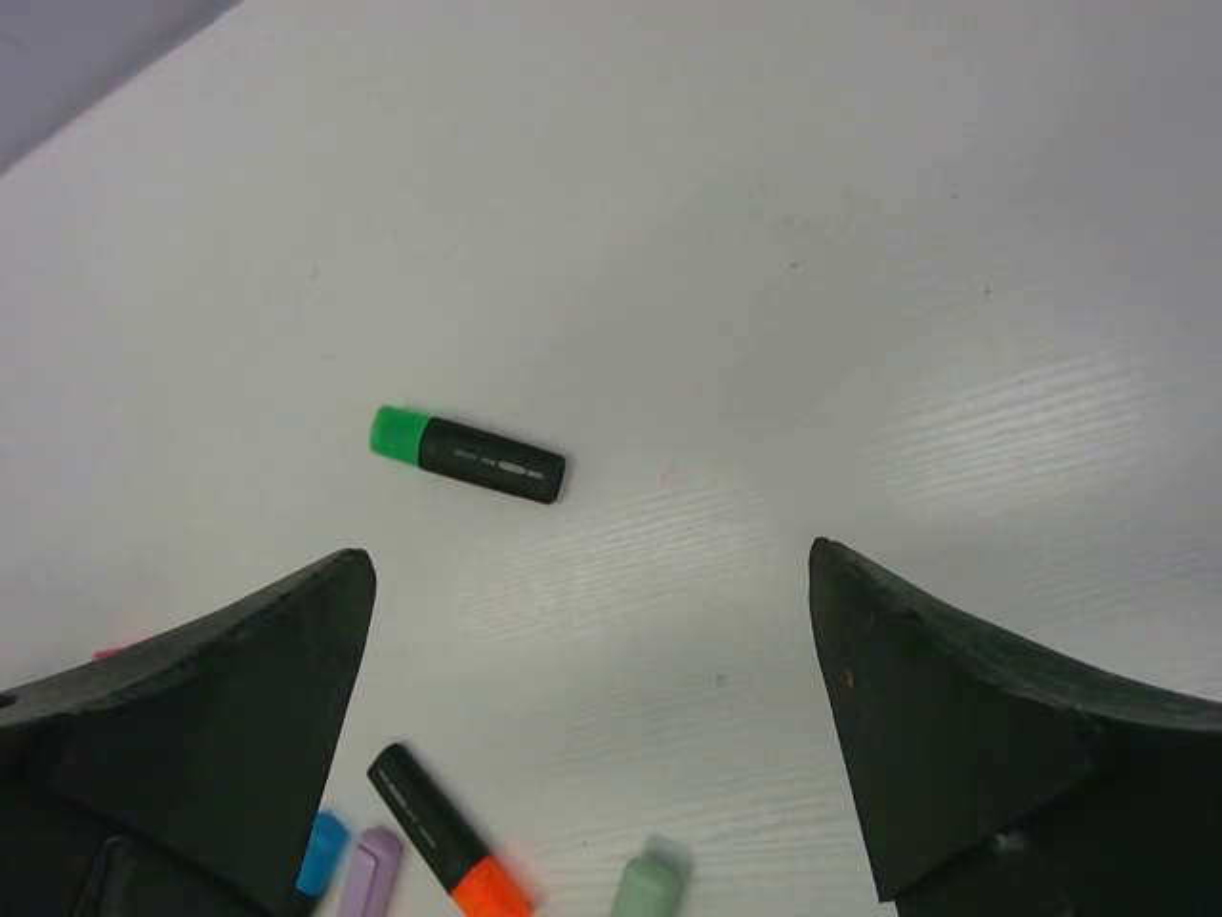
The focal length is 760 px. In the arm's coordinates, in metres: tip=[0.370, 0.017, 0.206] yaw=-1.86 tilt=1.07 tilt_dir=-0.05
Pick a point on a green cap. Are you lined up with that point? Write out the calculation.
Green cap: at (396, 430)
Spot straight below the gripper: (780, 566)
Error right in the image ≈ -0.183 m
Error up in the image ≈ 0.070 m
Image right, in the arm's axes = (cos(yaw), sin(yaw)) = (cos(-1.86), sin(-1.86)) = (-0.285, -0.958)
Image up, in the arm's axes = (-sin(yaw), cos(yaw)) = (0.958, -0.285)
Move = error right × image right + error up × image up = -0.183 × (-0.285, -0.958) + 0.070 × (0.958, -0.285) = (0.119, 0.155) m
New position = tip + move = (0.370, 0.017) + (0.119, 0.155) = (0.489, 0.172) m
Distance to move = √(0.119² + 0.155²) = 0.195 m
Lined up (within 0.02 m)? 0.195 ≥ 0.02, so no
